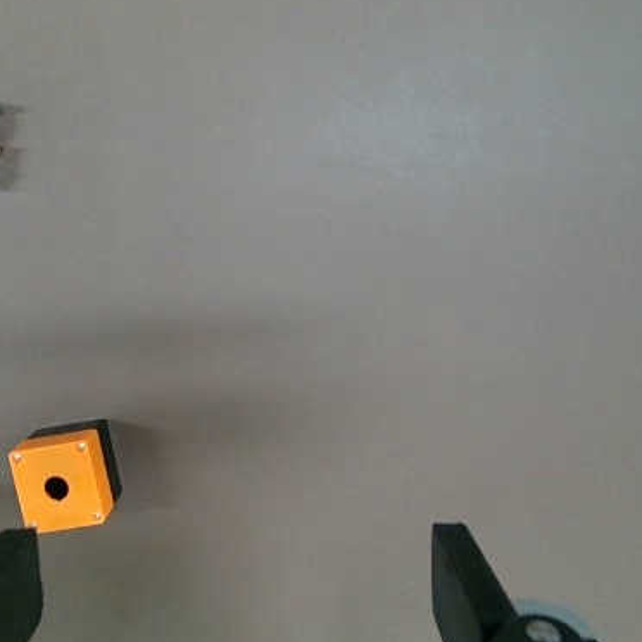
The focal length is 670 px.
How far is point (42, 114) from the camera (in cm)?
60.3
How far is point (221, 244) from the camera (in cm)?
61.4
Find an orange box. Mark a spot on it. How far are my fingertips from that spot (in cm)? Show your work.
Where the fingertips would meet: pixel (236, 537), depth ≈ 16.4 cm
Orange box: pixel (62, 468), depth ≈ 57.9 cm
Forward = object depth − fingertip depth = 57.9 − 16.4 = 41.5 cm
Right of the fingertips ≈ -17.8 cm
Down from the fingertips ≈ 9.2 cm
Straight-line distance = √(forward² + right² + down²) = √(41.5² + (-17.8)² + 9.2²) = 46.1 cm
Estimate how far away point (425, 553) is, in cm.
64.6
